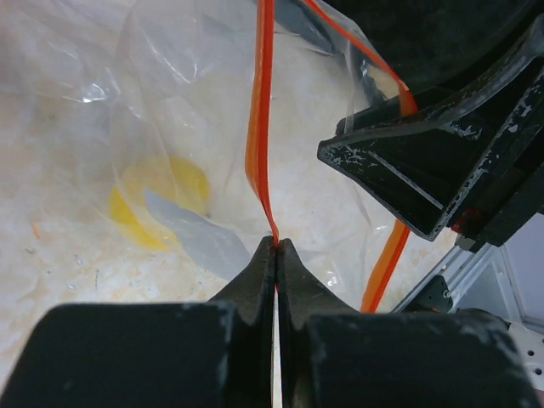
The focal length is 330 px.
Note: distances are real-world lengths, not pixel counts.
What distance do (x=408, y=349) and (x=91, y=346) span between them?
30 millimetres

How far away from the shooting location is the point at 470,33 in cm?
34.3

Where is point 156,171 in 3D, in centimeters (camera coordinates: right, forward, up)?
(-12.5, 34.8, 3.5)

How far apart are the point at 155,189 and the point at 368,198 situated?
1.014 feet

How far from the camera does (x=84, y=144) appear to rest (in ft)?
1.032

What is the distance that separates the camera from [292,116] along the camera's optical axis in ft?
1.424

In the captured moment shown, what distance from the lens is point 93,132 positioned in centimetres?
31.8

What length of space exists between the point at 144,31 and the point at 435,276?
0.567 metres

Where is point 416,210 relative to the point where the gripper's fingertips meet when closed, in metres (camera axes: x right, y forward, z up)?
(0.071, 0.020, 0.016)

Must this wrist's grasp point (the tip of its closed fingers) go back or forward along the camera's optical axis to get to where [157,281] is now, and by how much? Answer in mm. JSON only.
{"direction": "forward", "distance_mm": 199}

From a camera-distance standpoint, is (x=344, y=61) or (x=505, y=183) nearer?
(x=505, y=183)

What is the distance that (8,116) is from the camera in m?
0.285

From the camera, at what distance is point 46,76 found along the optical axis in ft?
0.981

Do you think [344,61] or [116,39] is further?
[344,61]

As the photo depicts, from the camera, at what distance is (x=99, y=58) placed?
32.1 centimetres

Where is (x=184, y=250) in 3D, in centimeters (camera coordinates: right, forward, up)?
(-10.0, 36.3, -5.0)

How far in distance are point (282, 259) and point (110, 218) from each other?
0.268 m

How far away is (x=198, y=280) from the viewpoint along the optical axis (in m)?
0.370

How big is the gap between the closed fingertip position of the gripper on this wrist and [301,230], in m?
0.293

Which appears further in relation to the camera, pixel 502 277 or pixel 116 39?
pixel 502 277

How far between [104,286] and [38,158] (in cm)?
13.3

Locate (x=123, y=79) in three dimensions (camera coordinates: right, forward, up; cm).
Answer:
(-15.4, 33.2, 12.6)

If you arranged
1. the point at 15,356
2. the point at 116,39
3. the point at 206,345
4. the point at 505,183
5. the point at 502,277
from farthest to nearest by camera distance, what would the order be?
the point at 502,277 > the point at 116,39 > the point at 15,356 > the point at 505,183 > the point at 206,345

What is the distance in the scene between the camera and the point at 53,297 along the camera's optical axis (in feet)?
0.988

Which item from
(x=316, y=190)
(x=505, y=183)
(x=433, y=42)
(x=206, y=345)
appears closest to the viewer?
(x=206, y=345)

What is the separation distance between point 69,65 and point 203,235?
211 millimetres

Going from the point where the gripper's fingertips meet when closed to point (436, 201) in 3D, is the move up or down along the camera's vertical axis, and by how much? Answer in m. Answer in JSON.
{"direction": "up", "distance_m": 0.020}
